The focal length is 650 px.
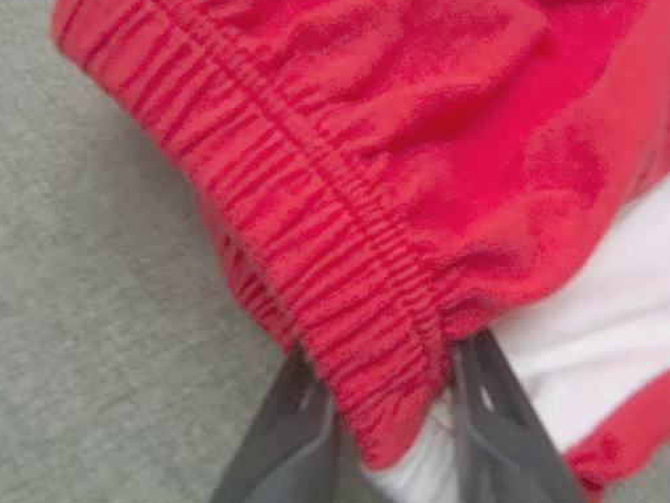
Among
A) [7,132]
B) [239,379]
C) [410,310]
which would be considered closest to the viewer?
[410,310]

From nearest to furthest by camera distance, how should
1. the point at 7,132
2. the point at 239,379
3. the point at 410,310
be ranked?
the point at 410,310
the point at 239,379
the point at 7,132

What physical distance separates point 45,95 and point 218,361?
0.078 meters

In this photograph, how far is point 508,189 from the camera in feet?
0.355

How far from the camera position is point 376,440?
9.5 centimetres

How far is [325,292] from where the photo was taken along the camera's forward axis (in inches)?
3.67

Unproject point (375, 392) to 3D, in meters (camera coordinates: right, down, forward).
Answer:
(0.006, 0.021, 0.093)

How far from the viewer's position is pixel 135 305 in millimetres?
123

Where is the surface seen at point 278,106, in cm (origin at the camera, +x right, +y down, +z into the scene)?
(-0.8, -2.1, 9.8)

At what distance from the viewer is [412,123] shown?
10.4cm

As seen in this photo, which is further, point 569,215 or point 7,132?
point 7,132

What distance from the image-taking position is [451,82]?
108 mm

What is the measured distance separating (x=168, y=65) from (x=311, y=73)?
0.069ft

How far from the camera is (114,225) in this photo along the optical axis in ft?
0.440

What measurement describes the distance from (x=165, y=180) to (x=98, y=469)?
61mm

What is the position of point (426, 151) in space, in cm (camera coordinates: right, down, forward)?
(1.5, -1.7, 10.7)

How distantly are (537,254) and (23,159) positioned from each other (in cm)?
10.7

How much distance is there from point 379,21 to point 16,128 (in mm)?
86

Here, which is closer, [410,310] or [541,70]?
[410,310]

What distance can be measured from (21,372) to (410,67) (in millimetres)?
83

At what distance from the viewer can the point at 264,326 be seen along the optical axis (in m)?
0.121

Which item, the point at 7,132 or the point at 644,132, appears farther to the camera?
the point at 7,132

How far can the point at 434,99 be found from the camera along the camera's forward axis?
0.106 m
